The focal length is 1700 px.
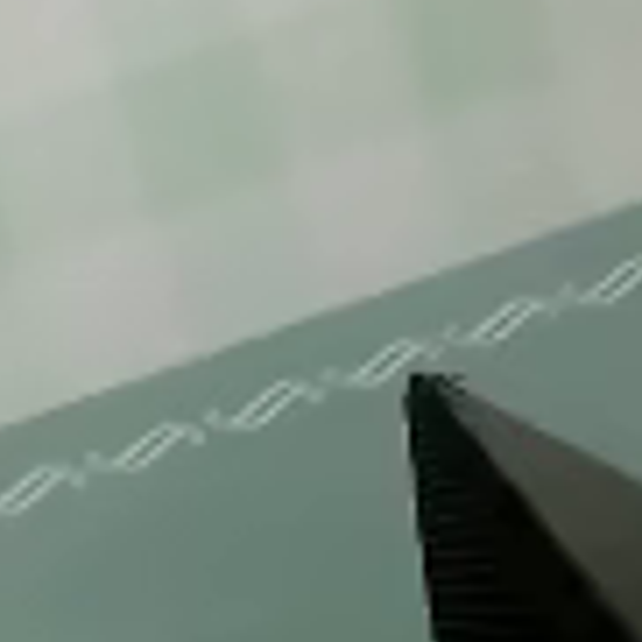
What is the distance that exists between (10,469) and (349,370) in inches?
3.85

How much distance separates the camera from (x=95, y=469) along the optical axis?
46.9 cm

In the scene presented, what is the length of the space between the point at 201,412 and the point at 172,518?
0.030 metres

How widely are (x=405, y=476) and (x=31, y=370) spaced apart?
0.109 meters

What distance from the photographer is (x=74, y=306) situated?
46.2 cm

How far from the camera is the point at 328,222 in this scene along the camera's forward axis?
0.473 m

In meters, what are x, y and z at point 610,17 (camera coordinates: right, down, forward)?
(0.080, -0.084, 0.479)

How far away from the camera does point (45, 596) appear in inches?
18.52

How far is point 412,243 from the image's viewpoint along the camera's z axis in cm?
47.8

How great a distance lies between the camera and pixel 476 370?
1.596 feet

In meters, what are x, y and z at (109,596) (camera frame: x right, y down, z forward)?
(-0.059, 0.076, 0.474)

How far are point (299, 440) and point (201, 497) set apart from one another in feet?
0.104

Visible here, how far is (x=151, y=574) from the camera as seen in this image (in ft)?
1.561

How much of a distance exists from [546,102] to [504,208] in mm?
32

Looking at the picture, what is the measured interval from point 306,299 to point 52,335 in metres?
0.071

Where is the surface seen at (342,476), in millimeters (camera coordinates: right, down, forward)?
(5, 43, 483)

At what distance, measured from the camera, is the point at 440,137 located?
47.5 cm

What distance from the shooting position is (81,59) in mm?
452
